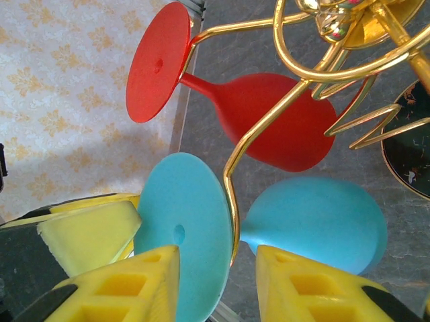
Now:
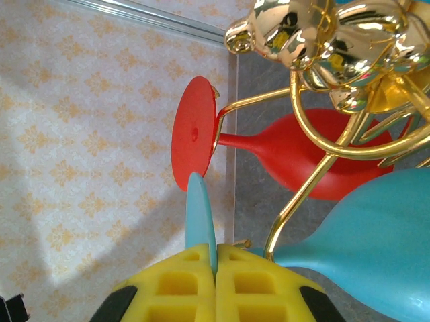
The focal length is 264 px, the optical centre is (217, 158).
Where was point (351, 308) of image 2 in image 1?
hidden
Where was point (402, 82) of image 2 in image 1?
[383, 14]
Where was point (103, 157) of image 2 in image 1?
[33, 100]
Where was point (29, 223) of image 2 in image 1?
out of view
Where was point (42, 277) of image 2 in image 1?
out of view
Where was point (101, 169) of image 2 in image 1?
[29, 113]
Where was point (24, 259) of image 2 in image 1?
out of view
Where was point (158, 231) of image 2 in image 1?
[89, 191]
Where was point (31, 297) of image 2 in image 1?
out of view
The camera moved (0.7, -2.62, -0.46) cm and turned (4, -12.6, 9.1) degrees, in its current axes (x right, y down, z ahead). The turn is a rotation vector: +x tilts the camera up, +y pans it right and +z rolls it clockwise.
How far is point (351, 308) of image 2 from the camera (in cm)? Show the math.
Same point in image 1: hidden, so can't triangulate
Depth ≈ 39.2 cm
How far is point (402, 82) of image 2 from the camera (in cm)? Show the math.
Same point in image 1: (383, 14)
Lens distortion: small
With the camera's turn undone = (383, 14) rotated by (-4, 12.6, -9.1) degrees = (439, -17)
Disparity in y = -17 - 82 = -99 px
Pixels from centre = -17 - 158 = -175 px
Depth = (focal length · move down - pixels from centre · move ahead) / disparity = (264 · (-2.62) - (-175) · (-0.46)) / (-99) = (-691.68 - 80.5) / (-99) = -772.18 / (-99) = 7.8 cm
